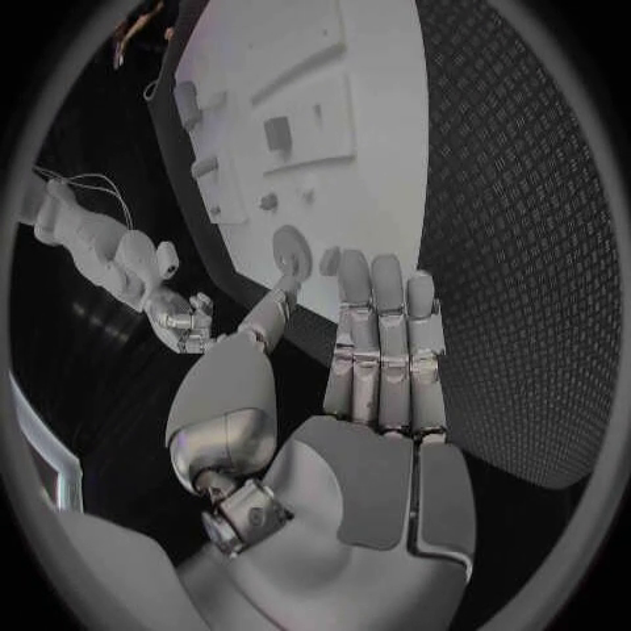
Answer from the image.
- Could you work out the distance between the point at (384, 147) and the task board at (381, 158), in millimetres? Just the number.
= 6
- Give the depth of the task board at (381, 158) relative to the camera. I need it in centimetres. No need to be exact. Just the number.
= 10
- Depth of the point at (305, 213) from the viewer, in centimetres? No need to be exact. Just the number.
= 17
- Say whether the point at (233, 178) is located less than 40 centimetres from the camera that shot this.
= Yep.
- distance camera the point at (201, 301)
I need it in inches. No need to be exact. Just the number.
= 11
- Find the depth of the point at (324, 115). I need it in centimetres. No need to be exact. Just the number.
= 10
